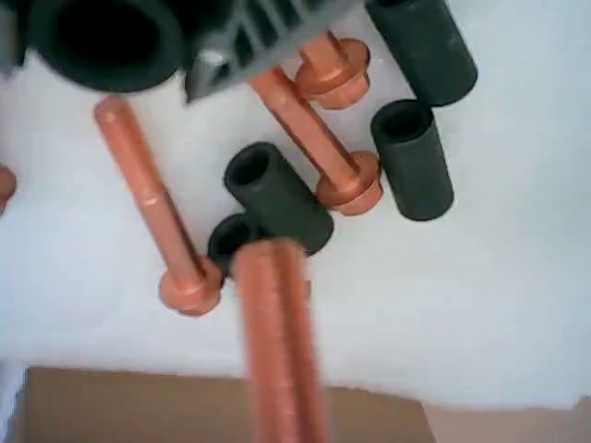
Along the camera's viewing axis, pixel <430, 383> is 18 cm out.
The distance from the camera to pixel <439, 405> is 18 cm.
